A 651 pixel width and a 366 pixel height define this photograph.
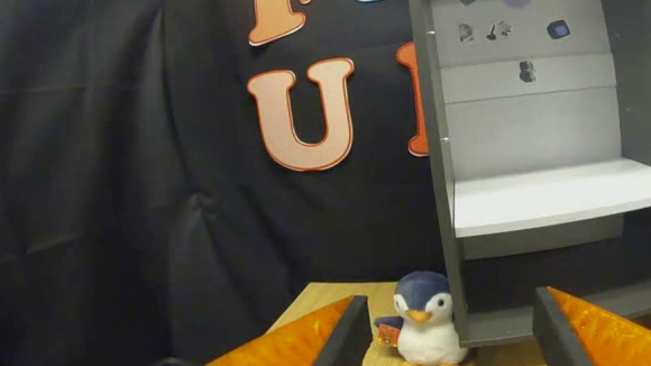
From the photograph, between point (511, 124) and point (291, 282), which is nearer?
point (511, 124)

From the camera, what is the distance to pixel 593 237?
1.907ft

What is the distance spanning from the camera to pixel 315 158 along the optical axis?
3.230ft

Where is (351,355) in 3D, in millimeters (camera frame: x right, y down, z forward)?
(4, 75, 126)

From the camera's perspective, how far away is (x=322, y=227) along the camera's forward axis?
1.023 metres

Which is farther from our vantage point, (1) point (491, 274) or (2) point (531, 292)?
(1) point (491, 274)

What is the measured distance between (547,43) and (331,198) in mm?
687

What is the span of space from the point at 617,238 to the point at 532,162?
0.892ft

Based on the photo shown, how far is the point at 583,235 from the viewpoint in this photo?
58.8 cm

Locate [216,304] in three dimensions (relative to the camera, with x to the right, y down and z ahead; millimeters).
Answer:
(-379, 436, 1070)

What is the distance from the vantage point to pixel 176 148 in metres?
1.052

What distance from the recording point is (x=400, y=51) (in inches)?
32.78

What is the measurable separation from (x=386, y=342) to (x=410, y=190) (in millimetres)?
450

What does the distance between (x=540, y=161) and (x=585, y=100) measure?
16.4 centimetres

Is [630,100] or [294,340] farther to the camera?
[630,100]

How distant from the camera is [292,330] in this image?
0.423ft

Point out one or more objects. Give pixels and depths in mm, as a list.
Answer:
- cabinet (535, 99): 577 mm

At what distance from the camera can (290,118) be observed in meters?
0.985
